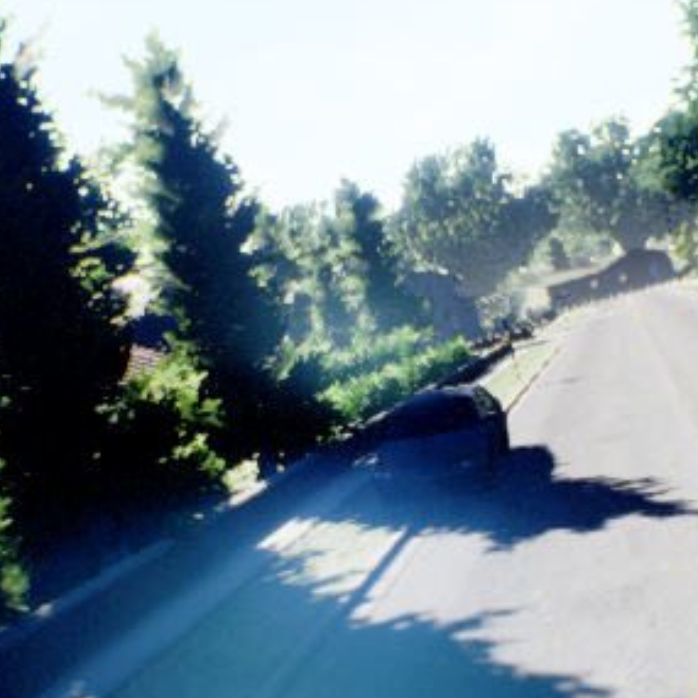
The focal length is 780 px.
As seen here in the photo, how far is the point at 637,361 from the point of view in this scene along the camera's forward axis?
26.1 meters

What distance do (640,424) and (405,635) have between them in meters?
9.15

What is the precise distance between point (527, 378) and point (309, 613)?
22.0 metres

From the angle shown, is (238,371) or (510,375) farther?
(510,375)

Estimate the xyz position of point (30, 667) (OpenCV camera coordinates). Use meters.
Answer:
(-3.67, 3.69, 8.71)

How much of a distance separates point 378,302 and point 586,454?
50.5 meters

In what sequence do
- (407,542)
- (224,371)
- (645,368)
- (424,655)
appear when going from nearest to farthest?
1. (424,655)
2. (407,542)
3. (224,371)
4. (645,368)

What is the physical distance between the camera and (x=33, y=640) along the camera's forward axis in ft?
29.1

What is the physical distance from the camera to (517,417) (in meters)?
20.7

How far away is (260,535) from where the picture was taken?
1393cm

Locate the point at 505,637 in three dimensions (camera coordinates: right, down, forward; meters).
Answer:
(1.42, 2.64, 6.86)

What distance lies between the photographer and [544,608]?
7.29 metres

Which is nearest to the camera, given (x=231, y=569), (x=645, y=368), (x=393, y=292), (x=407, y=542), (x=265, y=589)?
(x=265, y=589)

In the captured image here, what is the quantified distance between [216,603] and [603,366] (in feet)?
67.2

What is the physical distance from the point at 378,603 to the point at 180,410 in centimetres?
485

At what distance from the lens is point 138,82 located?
59.3 feet

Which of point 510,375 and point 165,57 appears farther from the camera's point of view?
point 510,375

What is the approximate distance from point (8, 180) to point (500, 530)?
8697 millimetres

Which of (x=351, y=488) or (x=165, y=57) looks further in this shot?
(x=165, y=57)

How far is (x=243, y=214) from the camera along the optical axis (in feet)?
59.3

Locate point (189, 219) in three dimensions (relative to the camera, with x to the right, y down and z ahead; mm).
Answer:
(-3667, -2885, 18548)

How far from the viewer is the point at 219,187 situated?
1866 cm

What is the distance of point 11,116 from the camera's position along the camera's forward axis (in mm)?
12258
